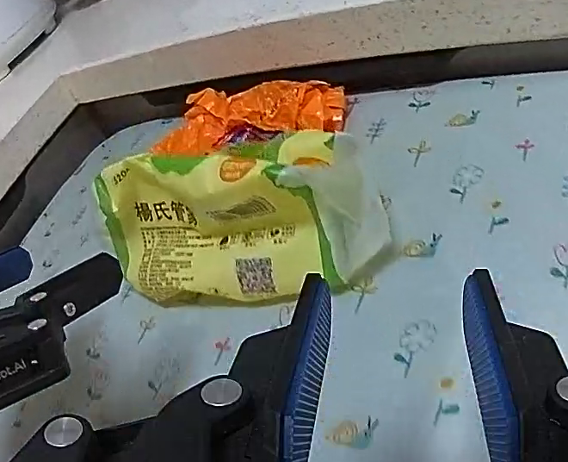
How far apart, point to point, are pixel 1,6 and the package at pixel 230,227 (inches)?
~22.1 inches
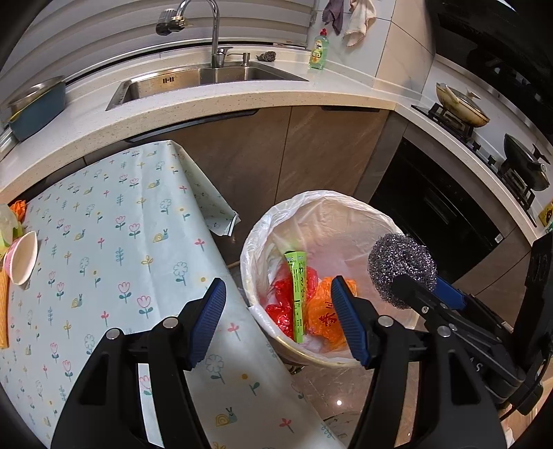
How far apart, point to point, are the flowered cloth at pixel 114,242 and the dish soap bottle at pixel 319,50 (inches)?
~41.1 inches
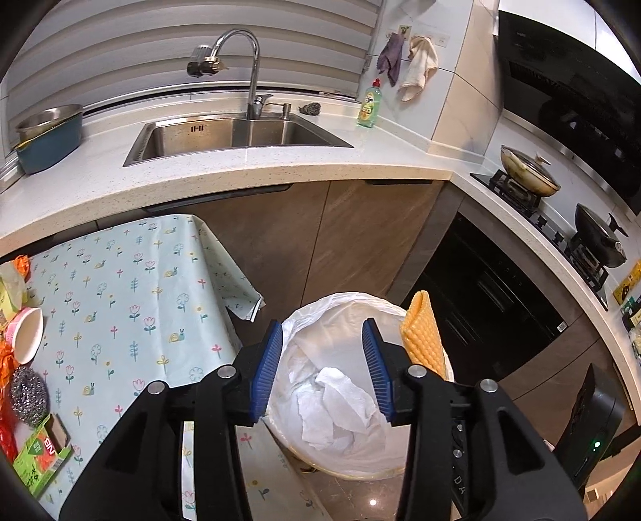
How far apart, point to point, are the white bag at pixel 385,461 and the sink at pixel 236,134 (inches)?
~37.6 inches
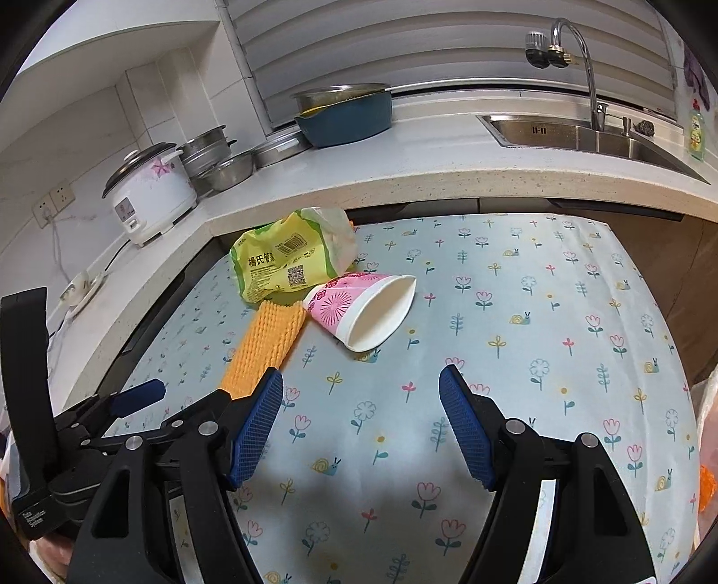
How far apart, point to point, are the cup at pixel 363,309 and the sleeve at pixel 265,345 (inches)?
~4.4 inches
